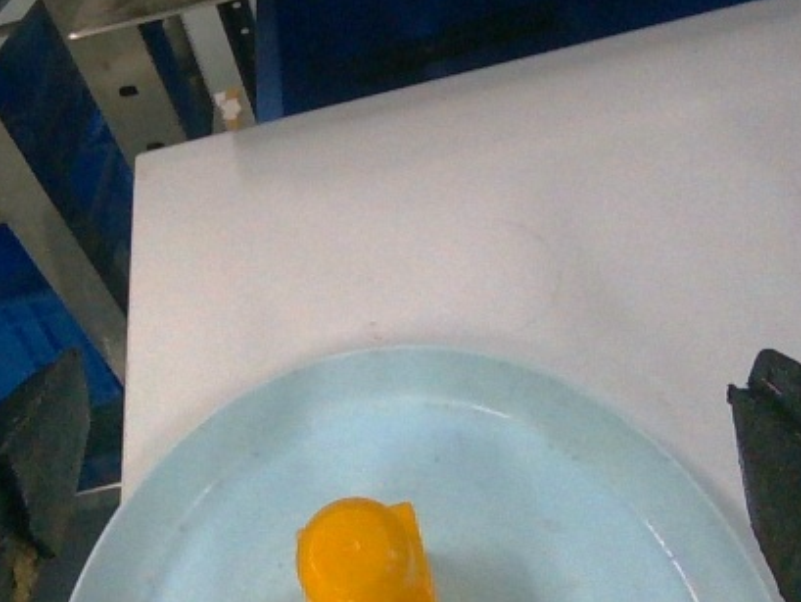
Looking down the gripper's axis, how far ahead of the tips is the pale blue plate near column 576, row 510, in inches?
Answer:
Roughly 2.9 in.
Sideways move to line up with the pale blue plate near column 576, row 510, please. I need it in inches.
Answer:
For the pale blue plate near column 576, row 510: 2.4 in right.
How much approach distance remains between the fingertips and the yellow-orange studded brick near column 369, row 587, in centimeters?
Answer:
That'd be 2.8 cm.
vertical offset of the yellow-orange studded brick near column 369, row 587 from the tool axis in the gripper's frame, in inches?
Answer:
For the arm to point straight at the yellow-orange studded brick near column 369, row 587, its up/down shift in gripper coordinates is 3.3 in down.
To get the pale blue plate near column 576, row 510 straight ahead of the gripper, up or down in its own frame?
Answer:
In the gripper frame, pointing straight at the pale blue plate near column 576, row 510 requires the gripper to move down.
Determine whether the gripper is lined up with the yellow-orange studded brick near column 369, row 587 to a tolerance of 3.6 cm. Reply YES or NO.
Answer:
NO
